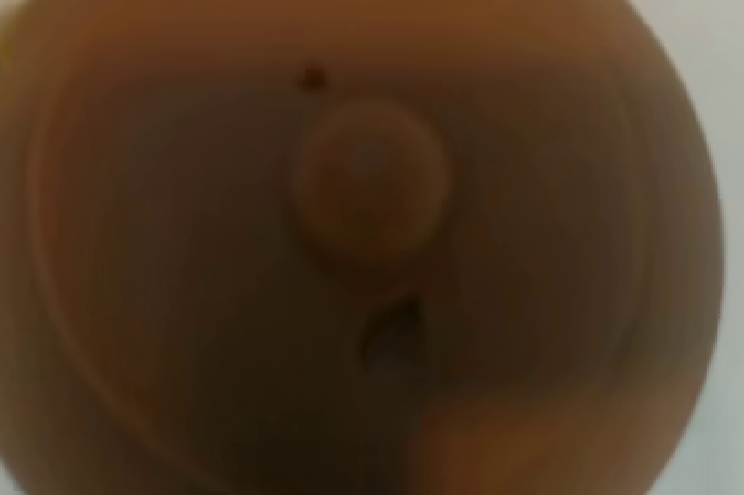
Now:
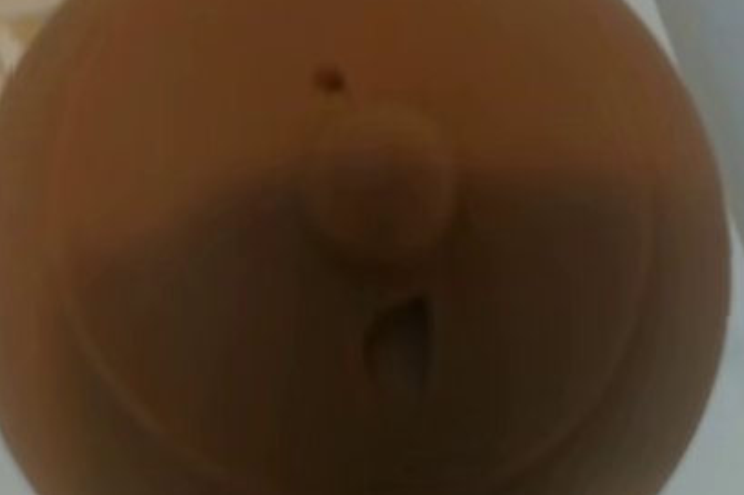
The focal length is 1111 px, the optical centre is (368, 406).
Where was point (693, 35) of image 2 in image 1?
out of view
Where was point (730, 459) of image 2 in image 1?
out of view
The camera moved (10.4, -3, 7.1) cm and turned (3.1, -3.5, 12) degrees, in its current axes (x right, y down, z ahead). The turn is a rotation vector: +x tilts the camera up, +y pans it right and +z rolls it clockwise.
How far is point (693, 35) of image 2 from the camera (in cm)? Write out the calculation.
Match in image 1: out of view, so can't triangulate
Estimated depth ~ 33.7 cm
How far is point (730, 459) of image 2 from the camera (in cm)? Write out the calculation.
Match in image 1: out of view, so can't triangulate
Estimated depth ~ 32.3 cm
